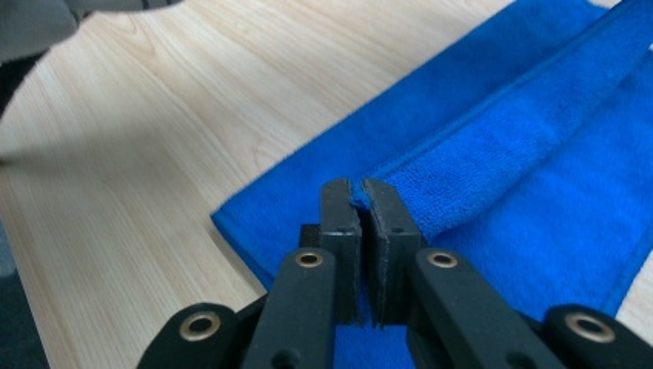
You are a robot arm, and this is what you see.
From where the camera sits, does the surface at (80, 157) lie nearer than the towel seen at (539, 145)? True or false?
Answer:
False.
From where the camera sits, does the surface at (652, 285) lie nearer than the surface at (213, 48)? True or false?
Answer:
True.
Tell me how far into the scene the surface at (264, 151) sits, measured from the camera. Tell me briefly.
Answer:
The depth is 7.8 inches.
How far are the towel seen at (539, 145) and the surface at (48, 165) from each other? Tell me briefly.
Answer:
I get 10.7 inches.
If I'm looking through this camera, how far away is the surface at (501, 74)? Tell me briefly.
Answer:
That's 8.5 inches.
What's the distance to the surface at (48, 165) from the camera position? Tell me briefly.
Answer:
Its depth is about 7.9 inches.
Depth to the surface at (336, 139), please. Tell me briefly.
Answer:
I'd estimate 7.5 inches.
